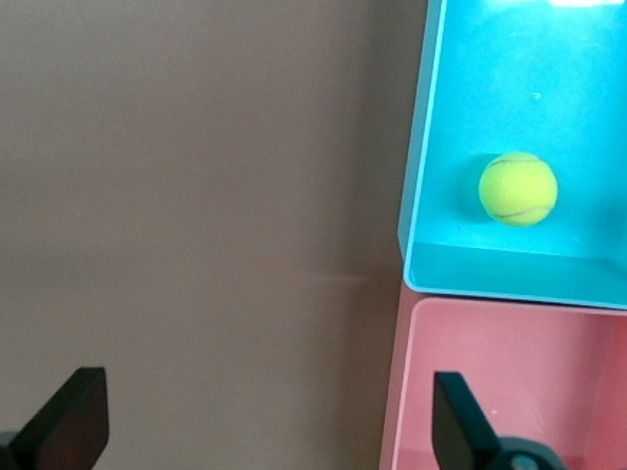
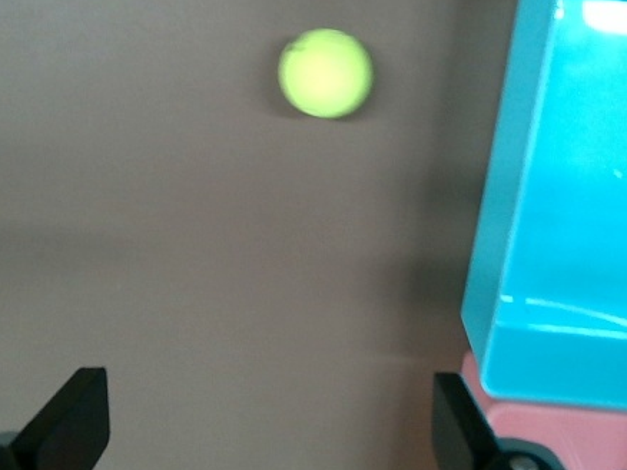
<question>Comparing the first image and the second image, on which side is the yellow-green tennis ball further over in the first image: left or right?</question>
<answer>right</answer>
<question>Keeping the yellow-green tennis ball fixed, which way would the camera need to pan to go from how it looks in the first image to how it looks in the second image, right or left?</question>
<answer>right</answer>
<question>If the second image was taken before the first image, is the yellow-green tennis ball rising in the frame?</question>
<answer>no</answer>
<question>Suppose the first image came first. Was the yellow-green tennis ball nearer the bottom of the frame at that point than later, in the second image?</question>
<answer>yes</answer>
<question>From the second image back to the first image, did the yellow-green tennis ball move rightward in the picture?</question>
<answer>yes</answer>
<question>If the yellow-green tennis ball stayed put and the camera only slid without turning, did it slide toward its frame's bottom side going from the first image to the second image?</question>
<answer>yes</answer>
